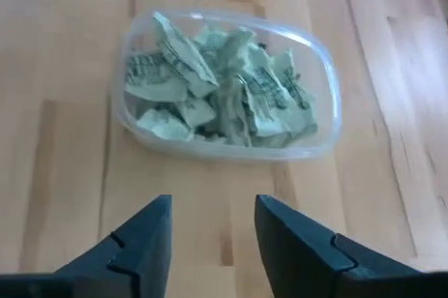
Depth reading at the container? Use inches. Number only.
8.8
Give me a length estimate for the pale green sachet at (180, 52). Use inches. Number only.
2.2
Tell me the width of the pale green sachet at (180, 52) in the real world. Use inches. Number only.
0.7
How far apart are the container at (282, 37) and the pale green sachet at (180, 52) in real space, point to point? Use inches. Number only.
3.2
